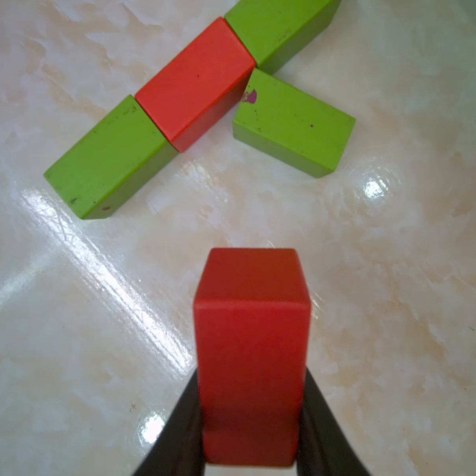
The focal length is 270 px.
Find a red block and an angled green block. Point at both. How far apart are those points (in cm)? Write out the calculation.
Red block: pixel (196, 88), depth ≈ 14.3 cm
Angled green block: pixel (275, 27), depth ≈ 14.4 cm
Gap across the image ≈ 5.3 cm
Depth gap = 14.4 − 14.3 = 0.1 cm
Distance = √(gap across the image² + depth gap²) = √(5.3² + 0.1²) = 5.3 cm
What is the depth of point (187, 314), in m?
0.179
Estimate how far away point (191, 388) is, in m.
0.083
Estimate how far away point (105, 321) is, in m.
0.176
